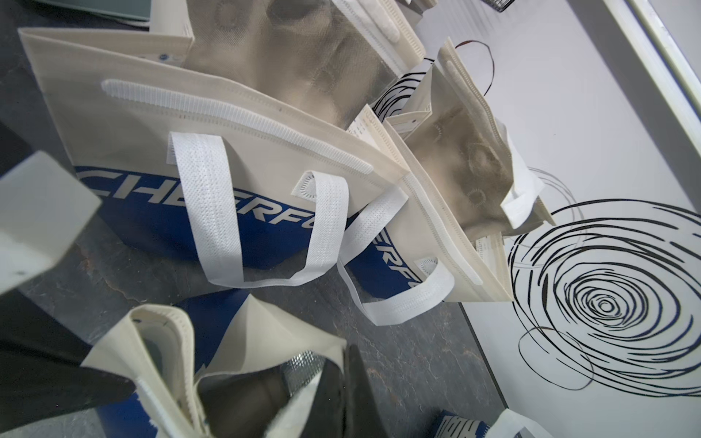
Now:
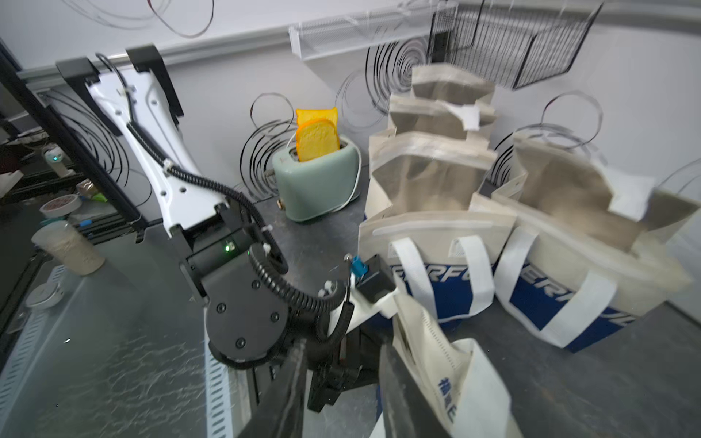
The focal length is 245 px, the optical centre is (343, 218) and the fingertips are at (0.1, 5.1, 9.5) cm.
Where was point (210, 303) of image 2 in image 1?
out of view
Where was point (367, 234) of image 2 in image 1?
[77, 79]
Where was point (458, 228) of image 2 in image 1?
[319, 155]
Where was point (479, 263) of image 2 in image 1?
[331, 224]
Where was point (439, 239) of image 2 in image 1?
[283, 161]
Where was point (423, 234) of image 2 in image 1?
[254, 142]
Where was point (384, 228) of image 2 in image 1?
[156, 91]
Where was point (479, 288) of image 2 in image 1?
[319, 258]
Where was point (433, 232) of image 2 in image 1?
[276, 146]
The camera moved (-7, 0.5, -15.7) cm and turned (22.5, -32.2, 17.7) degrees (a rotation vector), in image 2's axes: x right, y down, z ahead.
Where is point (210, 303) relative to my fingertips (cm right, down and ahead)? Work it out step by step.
In image 1: out of view, so can't triangulate
Depth by eye ≈ 17.6 cm
Right of the camera ≈ -9.5 cm
Down from the camera ≈ 5.7 cm
From the fingertips = (right, down, depth) − fingertips = (-9.5, 5.7, 17.6) − (0.1, 5.1, 9.5) = (-9.6, 0.6, 8.1) cm
Would the fingertips close on that exact spot? no
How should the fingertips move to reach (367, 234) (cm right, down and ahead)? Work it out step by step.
In image 1: (77, 79)
Lens distortion: small
With the camera's turn undone = (77, 79) rotated by (-22.5, 32.2, -17.7) degrees = (278, 249)
Disparity in x = 278 − 367 = -89 px
Pixels from centre = 278 − 343 = -65 px
Depth = (focal length × move right − pixels from centre × move ahead) ÷ disparity = (245 × (-7) − (-65) × (-15.7)) ÷ (-89) = (-1715 − 1020.5) ÷ (-89) = -2735.5 ÷ (-89) = 30.7 cm
Right of the camera = (x − centre x) × depth ÷ focal length = (367 − 343) × 30.7 ÷ 245 = 3.0 cm
Down from the camera = (y − centre y) × depth ÷ focal length = (234 − 218) × 30.7 ÷ 245 = 2.0 cm
From the fingertips = (right, down, depth) − fingertips = (3.0, 2.0, 30.7) − (0.1, 5.1, 9.5) = (2.9, -3.1, 21.2) cm
Would the fingertips close on that exact spot? no
